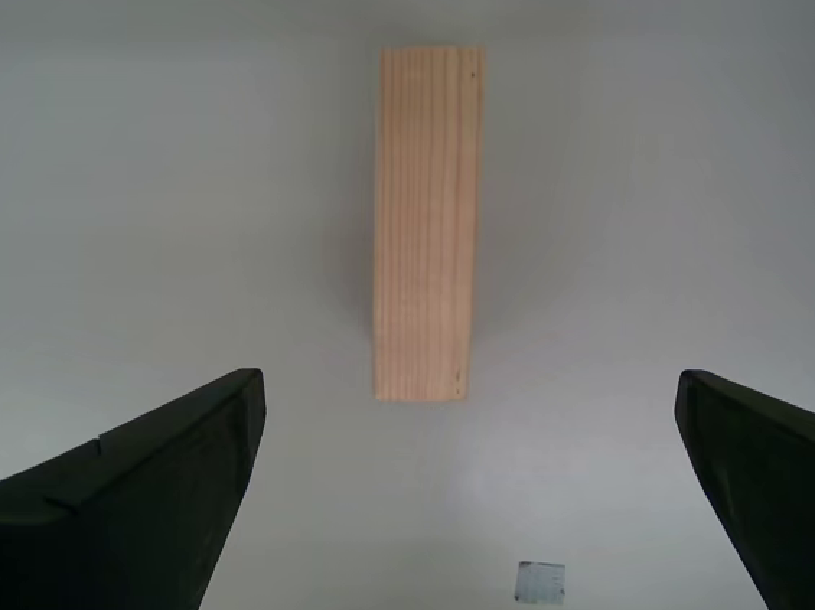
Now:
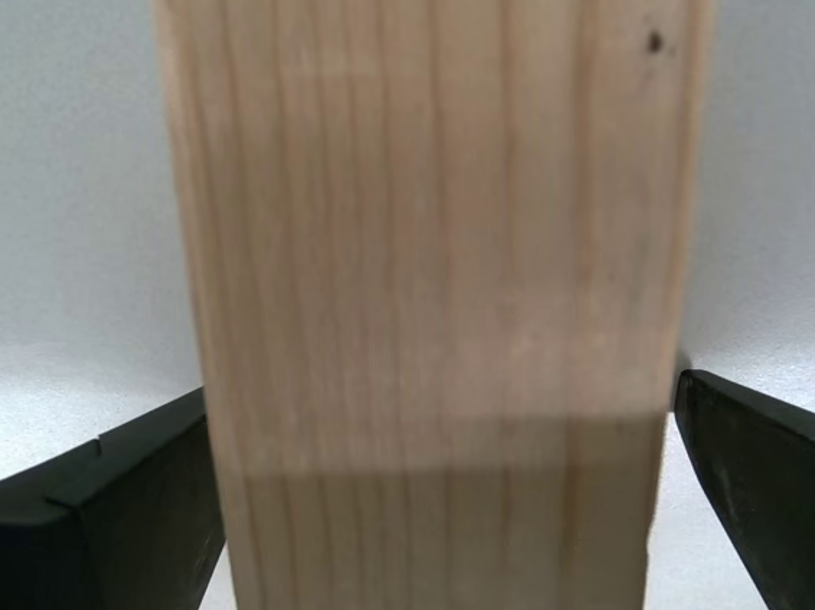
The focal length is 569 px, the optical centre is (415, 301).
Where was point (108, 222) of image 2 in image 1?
[299, 146]
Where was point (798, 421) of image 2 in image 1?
on the gripper
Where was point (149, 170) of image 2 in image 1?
[319, 125]
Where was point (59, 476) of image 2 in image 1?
on the gripper
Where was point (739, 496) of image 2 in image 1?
on the gripper
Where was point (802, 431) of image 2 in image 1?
on the gripper
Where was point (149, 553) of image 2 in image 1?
on the gripper
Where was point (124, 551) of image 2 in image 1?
on the gripper
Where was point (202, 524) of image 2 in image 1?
on the gripper
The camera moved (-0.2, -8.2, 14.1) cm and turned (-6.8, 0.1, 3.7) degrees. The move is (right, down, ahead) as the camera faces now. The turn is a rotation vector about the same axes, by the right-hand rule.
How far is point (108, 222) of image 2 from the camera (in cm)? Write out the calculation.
Same point in image 1: (299, 146)
Lens distortion: small
Corrected for the turn = (299, 146) rotated by (6.8, -0.1, -3.7) degrees = (281, 79)
Shift in x = 281 - 108 = 173 px
Pixels from centre = 281 - 415 = -134 px
Depth = (focal length * move right - pixels from centre * move ahead) / shift = (569 * (-0.2) - (-134) * 14.1) / 173 = (-113.8 - (-1889.4)) / 173 = 1775.6 / 173 = 10.3 cm
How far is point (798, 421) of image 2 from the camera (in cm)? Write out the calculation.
Same point in image 1: it moves with the camera, so can't triangulate
Depth: about 8.0 cm
